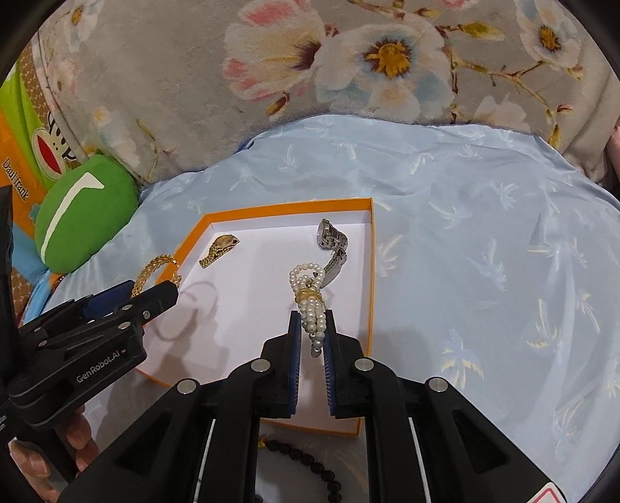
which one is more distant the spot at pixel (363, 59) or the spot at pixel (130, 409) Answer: the spot at pixel (363, 59)
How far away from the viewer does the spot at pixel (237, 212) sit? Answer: 272 mm
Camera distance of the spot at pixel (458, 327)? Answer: 149 mm
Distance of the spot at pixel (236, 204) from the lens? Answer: 327 mm
